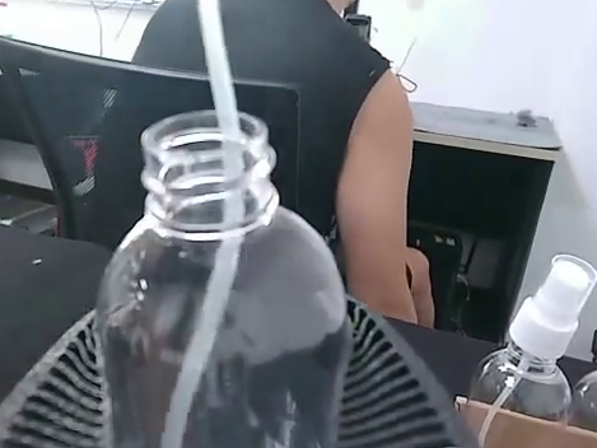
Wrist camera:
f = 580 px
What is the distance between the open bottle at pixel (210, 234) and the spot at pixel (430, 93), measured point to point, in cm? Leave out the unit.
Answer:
182.7
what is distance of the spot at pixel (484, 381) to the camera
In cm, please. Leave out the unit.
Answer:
29.2
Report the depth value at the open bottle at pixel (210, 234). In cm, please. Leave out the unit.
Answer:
9.1
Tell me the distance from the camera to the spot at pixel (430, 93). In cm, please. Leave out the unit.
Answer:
182.0
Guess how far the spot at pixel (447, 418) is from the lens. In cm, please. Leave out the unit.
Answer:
9.1
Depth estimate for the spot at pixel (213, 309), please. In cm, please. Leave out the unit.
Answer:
9.2
